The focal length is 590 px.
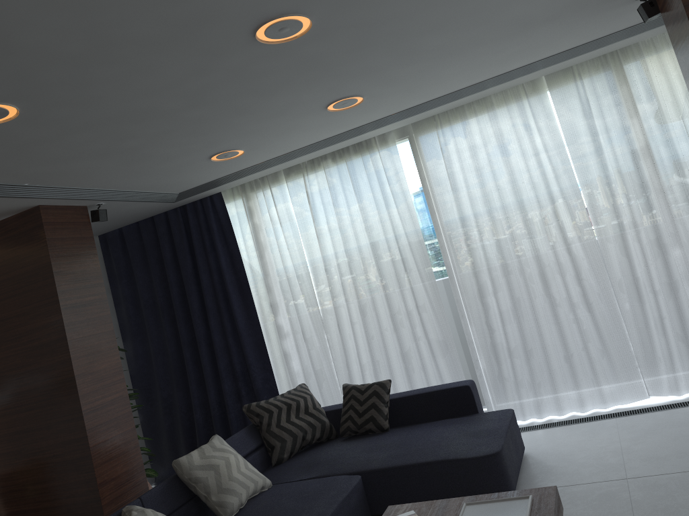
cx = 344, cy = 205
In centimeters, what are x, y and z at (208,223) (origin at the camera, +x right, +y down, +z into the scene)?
(-133, 18, 579)

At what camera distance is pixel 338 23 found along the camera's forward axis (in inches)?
104

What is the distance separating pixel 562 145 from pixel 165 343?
13.5ft

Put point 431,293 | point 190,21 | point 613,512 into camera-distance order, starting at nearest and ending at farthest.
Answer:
point 190,21 → point 613,512 → point 431,293

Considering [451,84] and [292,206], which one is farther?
[292,206]

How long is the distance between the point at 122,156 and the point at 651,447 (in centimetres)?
369

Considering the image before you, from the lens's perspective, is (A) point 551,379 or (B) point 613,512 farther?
(A) point 551,379

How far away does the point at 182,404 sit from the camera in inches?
228

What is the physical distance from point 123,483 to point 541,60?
13.9ft

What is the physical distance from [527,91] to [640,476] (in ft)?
9.17

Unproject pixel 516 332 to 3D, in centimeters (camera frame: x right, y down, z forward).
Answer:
(136, 101, 471)

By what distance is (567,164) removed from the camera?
15.0 feet

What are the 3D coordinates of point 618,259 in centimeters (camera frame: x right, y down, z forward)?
(206, 41, 446)

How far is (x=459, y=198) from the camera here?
4813 millimetres

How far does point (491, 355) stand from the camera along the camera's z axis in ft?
15.6

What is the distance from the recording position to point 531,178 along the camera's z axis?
4.65m

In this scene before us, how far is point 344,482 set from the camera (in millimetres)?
3515

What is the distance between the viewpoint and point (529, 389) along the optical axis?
15.3ft

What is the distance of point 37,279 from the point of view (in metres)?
4.33

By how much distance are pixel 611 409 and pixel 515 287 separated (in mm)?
1112

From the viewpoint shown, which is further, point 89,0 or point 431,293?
point 431,293

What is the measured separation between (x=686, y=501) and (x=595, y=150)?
2.45 m

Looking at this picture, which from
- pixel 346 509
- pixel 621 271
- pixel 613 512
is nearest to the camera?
pixel 613 512
